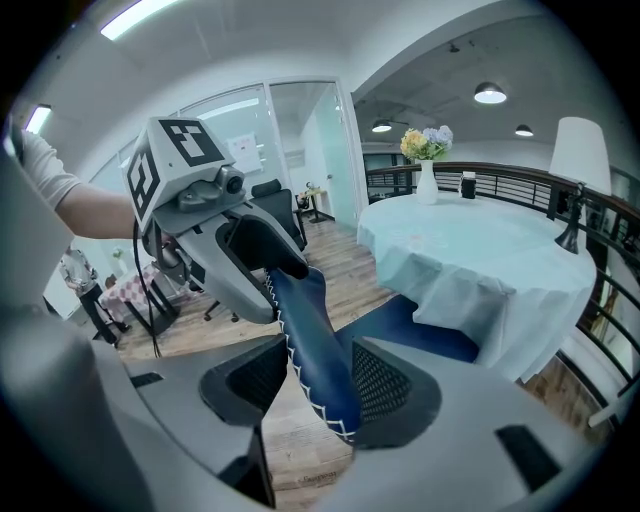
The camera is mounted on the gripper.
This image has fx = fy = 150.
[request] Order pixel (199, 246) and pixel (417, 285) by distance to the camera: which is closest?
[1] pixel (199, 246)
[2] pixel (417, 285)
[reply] [1]
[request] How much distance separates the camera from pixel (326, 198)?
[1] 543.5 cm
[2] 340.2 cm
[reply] [2]
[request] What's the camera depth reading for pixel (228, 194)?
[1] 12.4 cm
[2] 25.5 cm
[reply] [1]
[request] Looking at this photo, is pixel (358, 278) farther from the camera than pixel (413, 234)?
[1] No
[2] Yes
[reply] [2]
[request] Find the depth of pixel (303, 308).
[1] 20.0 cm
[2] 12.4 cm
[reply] [2]
